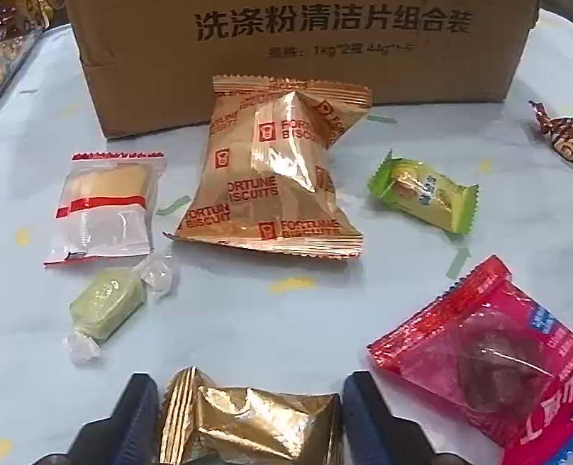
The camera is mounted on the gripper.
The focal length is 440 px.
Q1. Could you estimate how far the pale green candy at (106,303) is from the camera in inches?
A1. Around 5.2 inches.

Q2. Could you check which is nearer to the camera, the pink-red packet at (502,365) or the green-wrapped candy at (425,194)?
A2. The pink-red packet.

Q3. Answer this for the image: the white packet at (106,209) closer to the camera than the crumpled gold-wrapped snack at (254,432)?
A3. No.

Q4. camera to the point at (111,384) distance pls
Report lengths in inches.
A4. Around 4.8 inches.

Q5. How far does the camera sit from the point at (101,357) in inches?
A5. Around 5.0 inches.

